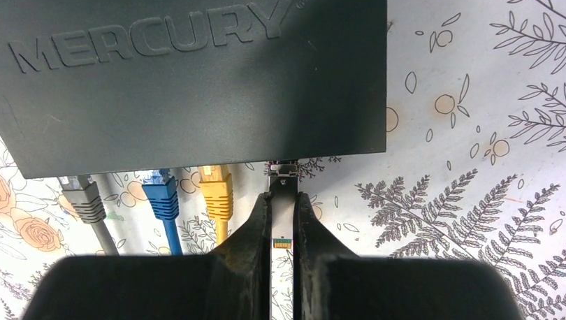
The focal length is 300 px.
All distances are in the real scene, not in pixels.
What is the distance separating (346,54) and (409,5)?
0.125 feet

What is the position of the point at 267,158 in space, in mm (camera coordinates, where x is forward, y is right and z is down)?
(114, -6, -1)

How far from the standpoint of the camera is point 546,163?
13.2cm

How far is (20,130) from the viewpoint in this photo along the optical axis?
12.2cm

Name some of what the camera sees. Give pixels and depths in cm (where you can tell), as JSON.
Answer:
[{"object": "yellow plug", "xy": [216, 190], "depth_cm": 13.6}, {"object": "small clear-and-metal plug", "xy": [282, 182]}]

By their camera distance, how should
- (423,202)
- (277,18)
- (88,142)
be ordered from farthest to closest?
1. (423,202)
2. (88,142)
3. (277,18)

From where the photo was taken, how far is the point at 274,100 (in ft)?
0.347

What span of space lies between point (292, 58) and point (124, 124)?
0.069 meters

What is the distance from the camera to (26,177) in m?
0.134

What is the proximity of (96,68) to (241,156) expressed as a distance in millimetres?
60

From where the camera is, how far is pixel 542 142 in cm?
12.8

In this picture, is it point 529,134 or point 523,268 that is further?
point 523,268

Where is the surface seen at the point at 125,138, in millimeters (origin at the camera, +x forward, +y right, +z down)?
(119, -62, -8)

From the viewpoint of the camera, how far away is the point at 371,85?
102 mm

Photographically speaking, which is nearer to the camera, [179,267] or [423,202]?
[179,267]

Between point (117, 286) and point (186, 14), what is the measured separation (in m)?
0.091

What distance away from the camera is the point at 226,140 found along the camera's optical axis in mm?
113

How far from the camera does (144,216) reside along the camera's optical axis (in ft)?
0.563
